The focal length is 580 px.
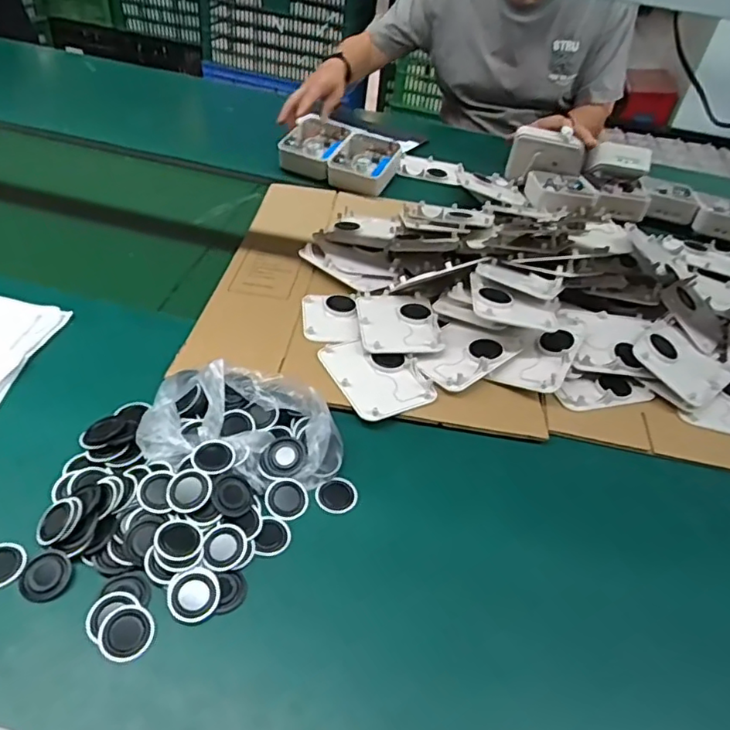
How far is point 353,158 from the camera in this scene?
1.021 meters

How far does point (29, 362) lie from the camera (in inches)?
24.89

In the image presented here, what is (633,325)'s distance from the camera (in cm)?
74.1

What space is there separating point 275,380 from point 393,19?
1053 mm

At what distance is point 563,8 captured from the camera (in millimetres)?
1170

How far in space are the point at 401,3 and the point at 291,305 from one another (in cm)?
90.1

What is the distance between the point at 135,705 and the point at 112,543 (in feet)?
0.415

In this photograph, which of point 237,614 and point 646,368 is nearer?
point 237,614

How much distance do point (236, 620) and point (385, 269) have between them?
0.504 metres

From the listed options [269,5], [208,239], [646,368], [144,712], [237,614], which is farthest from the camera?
[269,5]

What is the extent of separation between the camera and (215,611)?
0.463m

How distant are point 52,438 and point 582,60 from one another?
126.5 cm

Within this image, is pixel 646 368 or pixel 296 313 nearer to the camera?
pixel 646 368

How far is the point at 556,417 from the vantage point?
0.653 m

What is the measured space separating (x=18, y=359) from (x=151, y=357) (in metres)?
0.135

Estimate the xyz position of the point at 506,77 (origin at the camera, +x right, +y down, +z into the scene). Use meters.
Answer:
(0.310, -0.631, 1.280)

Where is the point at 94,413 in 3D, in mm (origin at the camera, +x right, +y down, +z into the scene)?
(-279, 50, 602)

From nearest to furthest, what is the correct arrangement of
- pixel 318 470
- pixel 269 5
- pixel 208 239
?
pixel 318 470 → pixel 208 239 → pixel 269 5

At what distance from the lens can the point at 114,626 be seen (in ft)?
1.459

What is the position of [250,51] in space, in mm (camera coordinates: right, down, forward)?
(-479, -1318, 2450)

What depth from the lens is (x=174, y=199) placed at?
105.1cm

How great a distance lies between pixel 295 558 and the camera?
1.687ft

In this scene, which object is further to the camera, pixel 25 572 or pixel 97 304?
pixel 97 304
